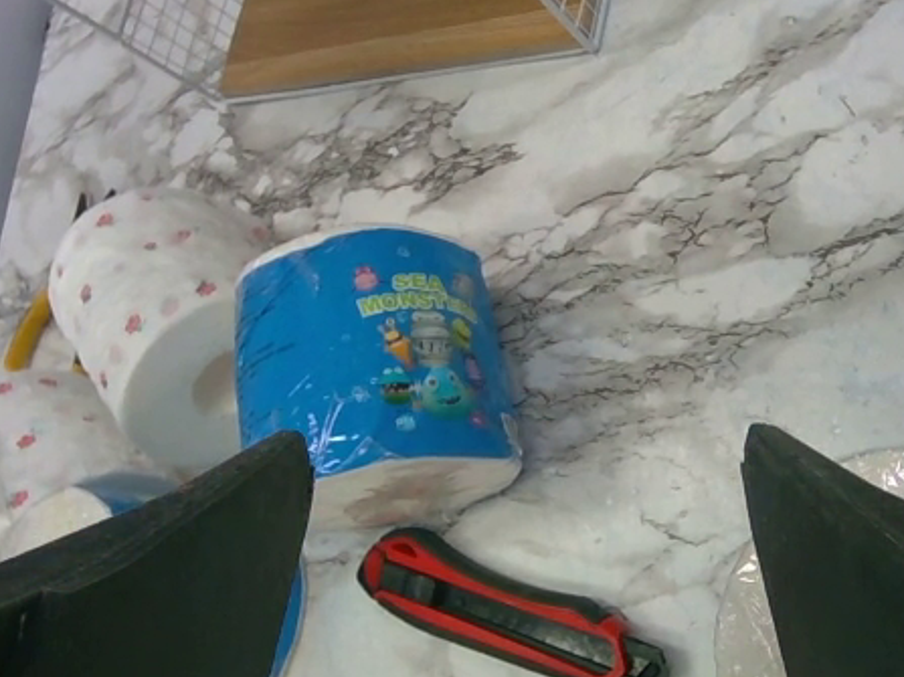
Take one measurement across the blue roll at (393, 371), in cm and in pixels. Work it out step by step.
Real size ≈ 10.5 cm
Endpoints: (239, 402), (498, 350)
Apparent size = √((498 - 239)² + (402 - 350)²) = 264 px
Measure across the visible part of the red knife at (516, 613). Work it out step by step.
Real size ≈ 3.2 cm
Endpoints: (498, 658), (528, 587)
Apparent size = √((528 - 498)² + (658 - 587)²) = 77 px
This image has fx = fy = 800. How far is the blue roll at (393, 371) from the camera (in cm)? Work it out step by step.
Distance from the camera = focal length × real size / apparent size = 800 × 10.5 / 264 = 31.8 cm
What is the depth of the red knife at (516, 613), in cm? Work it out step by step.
Distance from the camera = focal length × real size / apparent size = 800 × 3.2 / 77 = 33.2 cm
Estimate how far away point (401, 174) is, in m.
0.449
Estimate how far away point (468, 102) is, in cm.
43.5
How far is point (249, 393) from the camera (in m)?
0.310
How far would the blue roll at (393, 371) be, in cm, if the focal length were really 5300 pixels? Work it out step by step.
Distance from the camera = focal length × real size / apparent size = 5300 × 10.5 / 264 = 210.8 cm
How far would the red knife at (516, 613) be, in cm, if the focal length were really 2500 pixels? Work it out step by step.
Distance from the camera = focal length × real size / apparent size = 2500 × 3.2 / 77 = 103.9 cm
